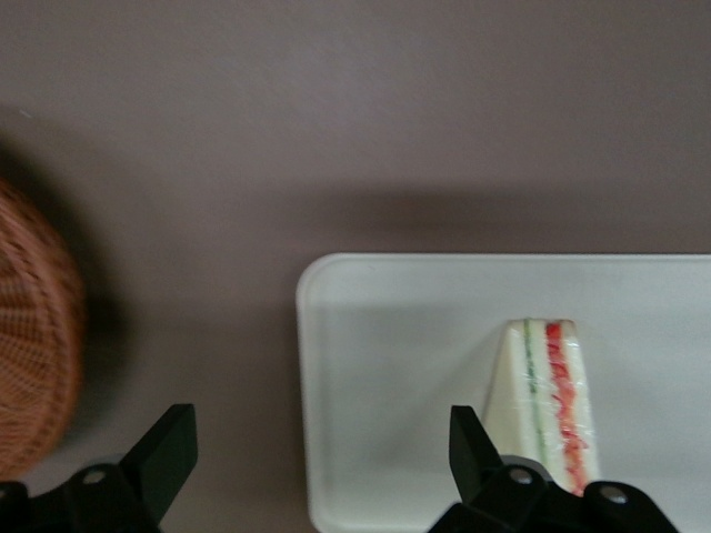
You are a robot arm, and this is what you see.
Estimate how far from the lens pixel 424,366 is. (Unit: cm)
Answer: 33.4 cm.
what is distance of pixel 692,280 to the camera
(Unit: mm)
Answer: 304 mm.
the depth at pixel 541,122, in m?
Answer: 0.278 m.
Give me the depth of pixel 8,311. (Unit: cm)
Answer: 31.9 cm.
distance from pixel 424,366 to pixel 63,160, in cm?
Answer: 30.1 cm.
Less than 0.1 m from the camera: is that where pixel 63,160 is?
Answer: No.
